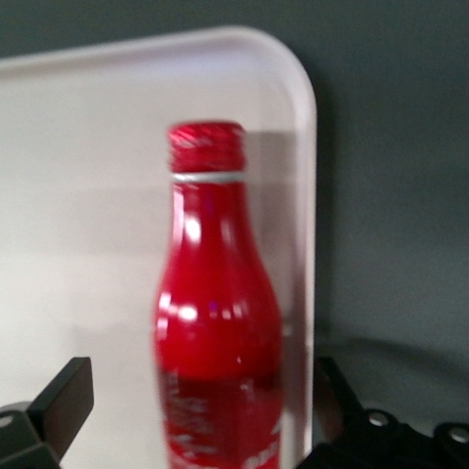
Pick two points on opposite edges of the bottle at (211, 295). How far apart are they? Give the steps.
Actual size ≈ 4.7 cm
Edge pixels: (157, 295), (274, 295)
Size in the image = 274 - 157 = 117 px
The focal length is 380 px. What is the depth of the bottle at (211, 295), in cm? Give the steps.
Distance from the camera = focal length · actual size / size in the image = 380 · 4.7 / 117 = 15.3 cm
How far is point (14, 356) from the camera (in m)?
0.236
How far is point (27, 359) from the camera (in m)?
0.233
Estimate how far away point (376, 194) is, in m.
0.164
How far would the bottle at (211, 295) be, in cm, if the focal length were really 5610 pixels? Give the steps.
Distance from the camera = focal length · actual size / size in the image = 5610 · 4.7 / 117 = 225.4 cm
